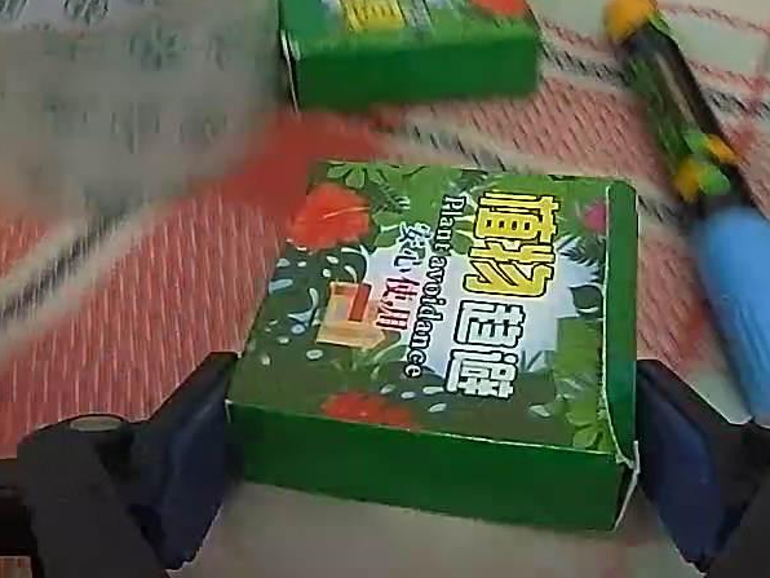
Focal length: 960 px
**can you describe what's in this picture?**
a gripper's two dark jaws are on either side of a green box with chinese writing, with another green box and a black and blue pen-like object nearby on a patterned cloth.

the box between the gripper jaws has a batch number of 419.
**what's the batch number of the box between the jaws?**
its batch number is 419.

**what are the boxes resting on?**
a red and white patterned cloth

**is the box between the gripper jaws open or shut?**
shut

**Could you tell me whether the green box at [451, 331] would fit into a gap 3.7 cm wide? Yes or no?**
no

